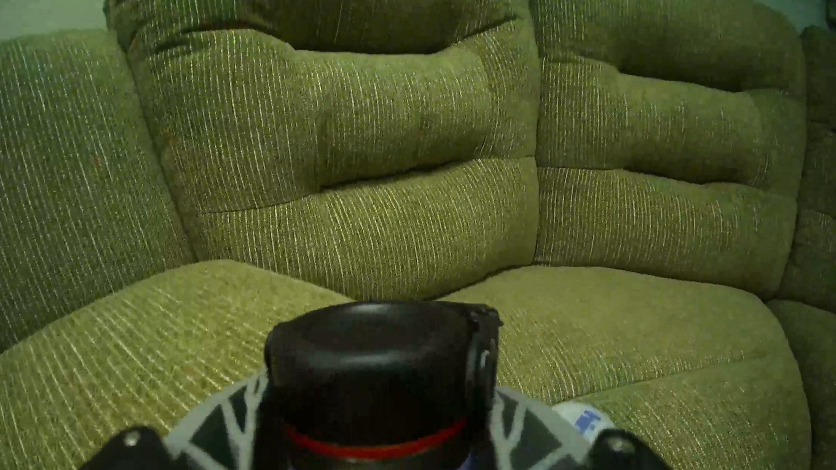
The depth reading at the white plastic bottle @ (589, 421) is 15.8 centimetres.
